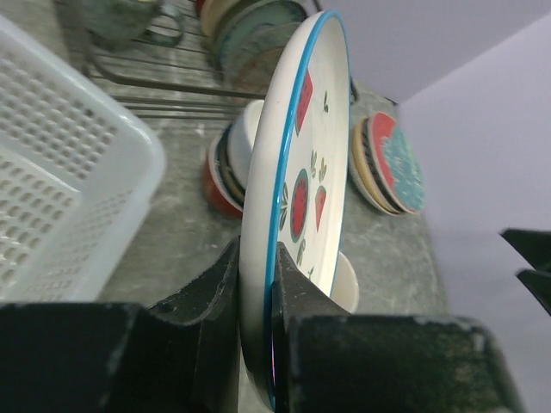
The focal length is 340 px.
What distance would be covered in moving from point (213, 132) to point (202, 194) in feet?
0.331

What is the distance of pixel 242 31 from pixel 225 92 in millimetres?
84

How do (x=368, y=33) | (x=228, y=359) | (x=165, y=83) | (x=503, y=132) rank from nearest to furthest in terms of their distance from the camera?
(x=228, y=359) < (x=165, y=83) < (x=368, y=33) < (x=503, y=132)

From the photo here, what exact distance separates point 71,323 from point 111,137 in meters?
0.287

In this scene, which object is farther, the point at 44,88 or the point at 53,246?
the point at 53,246

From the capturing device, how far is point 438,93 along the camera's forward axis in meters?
0.873

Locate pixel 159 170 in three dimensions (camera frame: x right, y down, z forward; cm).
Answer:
(-9.5, -3.2, 28.0)

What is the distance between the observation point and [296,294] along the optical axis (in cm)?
8.7

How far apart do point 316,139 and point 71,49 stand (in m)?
0.324

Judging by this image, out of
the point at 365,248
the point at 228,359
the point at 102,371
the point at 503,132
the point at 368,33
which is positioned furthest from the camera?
the point at 503,132

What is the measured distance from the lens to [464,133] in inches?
31.94

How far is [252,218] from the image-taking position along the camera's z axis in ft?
0.339

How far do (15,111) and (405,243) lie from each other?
676 millimetres

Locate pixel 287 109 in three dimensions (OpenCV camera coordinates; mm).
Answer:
(4, -32, 108)

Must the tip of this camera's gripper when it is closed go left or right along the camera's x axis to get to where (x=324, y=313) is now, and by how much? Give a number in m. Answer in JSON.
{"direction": "right", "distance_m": 0.017}

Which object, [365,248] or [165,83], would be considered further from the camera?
[365,248]

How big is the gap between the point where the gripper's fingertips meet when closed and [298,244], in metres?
0.059

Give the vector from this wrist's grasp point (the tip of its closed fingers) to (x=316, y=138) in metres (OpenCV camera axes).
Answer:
(0.034, -0.065, 0.077)

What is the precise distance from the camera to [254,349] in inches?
4.05

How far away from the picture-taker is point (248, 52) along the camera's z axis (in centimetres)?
45.4

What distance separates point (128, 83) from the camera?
0.409 metres

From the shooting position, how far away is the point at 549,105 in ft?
2.264

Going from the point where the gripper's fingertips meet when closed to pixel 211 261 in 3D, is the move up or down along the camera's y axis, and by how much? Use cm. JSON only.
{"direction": "down", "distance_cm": 4.6}

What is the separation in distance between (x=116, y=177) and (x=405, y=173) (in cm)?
58.7

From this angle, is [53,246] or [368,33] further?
[368,33]

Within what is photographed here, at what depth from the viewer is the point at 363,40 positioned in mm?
722

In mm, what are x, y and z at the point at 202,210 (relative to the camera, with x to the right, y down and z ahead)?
(-89, 2, 419)
